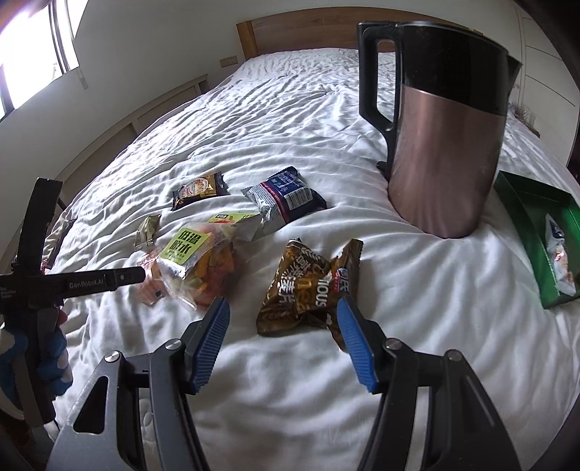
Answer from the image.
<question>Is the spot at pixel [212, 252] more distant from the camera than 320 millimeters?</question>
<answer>No.</answer>
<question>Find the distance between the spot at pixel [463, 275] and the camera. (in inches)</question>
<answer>Close to 6.4 inches.</answer>
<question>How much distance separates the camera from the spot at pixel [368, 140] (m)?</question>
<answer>The depth is 0.328 meters.</answer>
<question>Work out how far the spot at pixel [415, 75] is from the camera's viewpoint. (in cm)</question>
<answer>That's 13.8 centimeters.</answer>
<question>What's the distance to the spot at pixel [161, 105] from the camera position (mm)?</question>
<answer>Around 1224 millimeters.</answer>
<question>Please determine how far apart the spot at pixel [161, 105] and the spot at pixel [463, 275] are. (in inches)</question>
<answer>My estimate is 72.1 inches.</answer>
